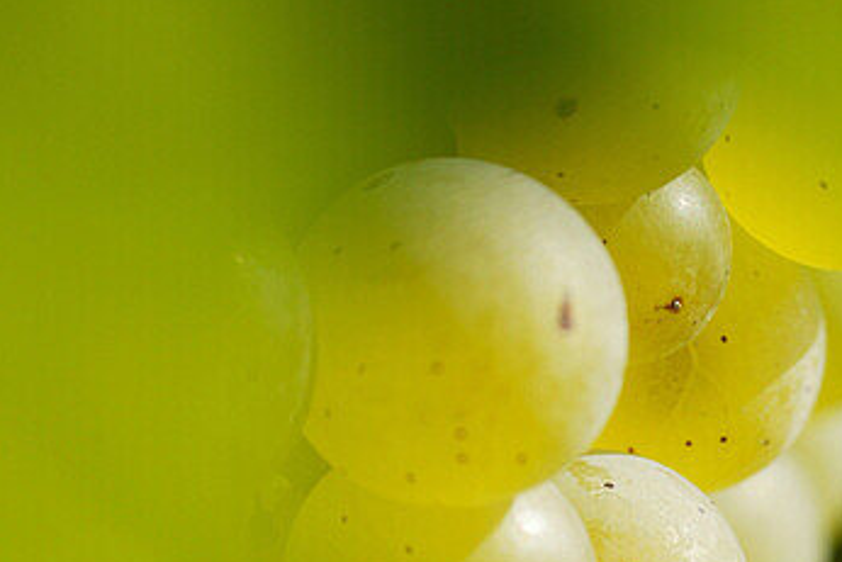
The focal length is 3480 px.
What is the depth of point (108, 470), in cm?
10.6
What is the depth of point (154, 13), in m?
0.104
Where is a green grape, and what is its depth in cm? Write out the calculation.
Position in the image: (458, 332)
Opposite edges: (456, 159), (461, 504)
Apparent span = √((461 - 456)² + (504 - 159)²) = 345 px
Actual span ≈ 1.6 cm
Depth = focal length · actual span / apparent span = 3480 · 1.6 / 345 = 16.1 cm
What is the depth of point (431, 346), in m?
0.157
